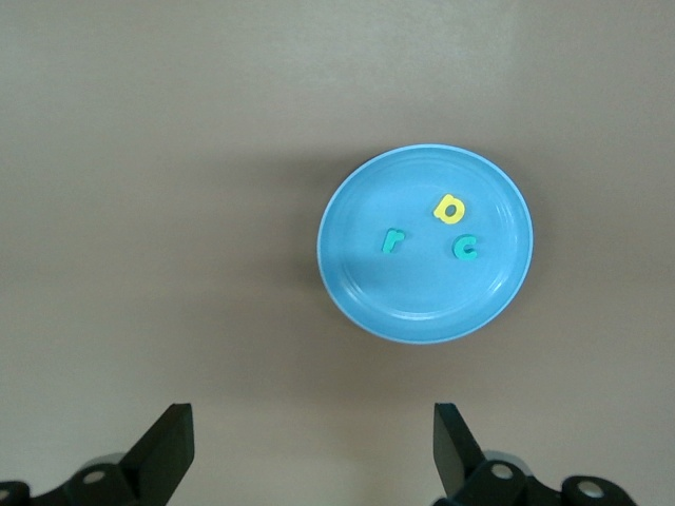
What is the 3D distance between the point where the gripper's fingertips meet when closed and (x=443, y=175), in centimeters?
26.6

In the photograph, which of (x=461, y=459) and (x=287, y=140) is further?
(x=287, y=140)

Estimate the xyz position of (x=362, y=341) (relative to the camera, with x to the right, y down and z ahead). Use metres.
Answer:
(0.023, 0.090, 0.443)

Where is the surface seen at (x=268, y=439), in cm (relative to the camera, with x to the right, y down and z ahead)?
(-8.9, 22.4, 50.1)

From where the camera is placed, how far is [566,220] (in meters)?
0.384

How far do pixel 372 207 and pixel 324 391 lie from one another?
0.738 feet

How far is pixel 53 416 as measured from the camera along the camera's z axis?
509 millimetres

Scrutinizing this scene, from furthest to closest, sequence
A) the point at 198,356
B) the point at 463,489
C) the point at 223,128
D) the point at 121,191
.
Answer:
the point at 198,356 > the point at 121,191 > the point at 223,128 > the point at 463,489

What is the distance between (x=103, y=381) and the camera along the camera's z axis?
19.05 inches

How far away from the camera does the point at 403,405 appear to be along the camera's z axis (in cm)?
47.1

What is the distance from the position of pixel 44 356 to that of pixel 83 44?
13.74 inches

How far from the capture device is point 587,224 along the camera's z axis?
1.260 ft

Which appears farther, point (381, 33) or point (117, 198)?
point (117, 198)

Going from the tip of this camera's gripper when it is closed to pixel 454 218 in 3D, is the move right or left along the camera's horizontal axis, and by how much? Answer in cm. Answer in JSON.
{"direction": "right", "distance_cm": 11.6}

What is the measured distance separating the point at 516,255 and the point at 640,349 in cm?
18.9

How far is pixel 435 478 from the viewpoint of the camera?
0.508 meters

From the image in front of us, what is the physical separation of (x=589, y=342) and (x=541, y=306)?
7.0 centimetres

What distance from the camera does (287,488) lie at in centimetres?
53.0

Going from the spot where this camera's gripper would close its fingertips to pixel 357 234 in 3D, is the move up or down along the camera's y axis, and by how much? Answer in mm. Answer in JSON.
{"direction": "up", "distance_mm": 84}

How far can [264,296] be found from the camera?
1.413 ft

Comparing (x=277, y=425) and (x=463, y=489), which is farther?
(x=277, y=425)

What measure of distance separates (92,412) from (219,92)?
41.9 cm

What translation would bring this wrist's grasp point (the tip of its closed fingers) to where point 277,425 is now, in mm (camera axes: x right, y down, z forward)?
(-66, 141, 328)

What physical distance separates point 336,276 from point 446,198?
12.7 cm

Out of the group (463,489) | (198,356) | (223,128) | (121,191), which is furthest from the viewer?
(198,356)

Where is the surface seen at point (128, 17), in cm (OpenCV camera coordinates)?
(-18.0, -20.4, 34.3)

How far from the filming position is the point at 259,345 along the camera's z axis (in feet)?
1.485
